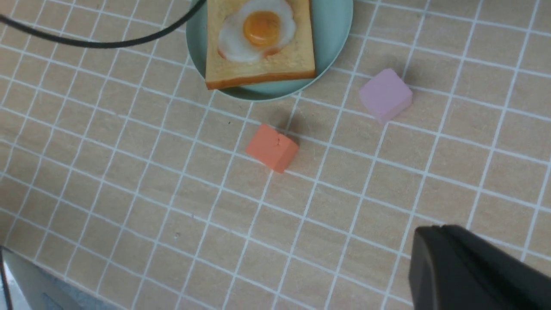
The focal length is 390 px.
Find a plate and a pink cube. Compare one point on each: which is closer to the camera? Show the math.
Plate: pixel (335, 33), depth ≈ 40.9 cm
Pink cube: pixel (385, 94), depth ≈ 35.8 cm
Compare the depths: 35.8 < 40.9
Answer: pink cube
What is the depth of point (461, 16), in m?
0.387
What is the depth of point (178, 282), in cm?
41.4
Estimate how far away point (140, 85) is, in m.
0.470
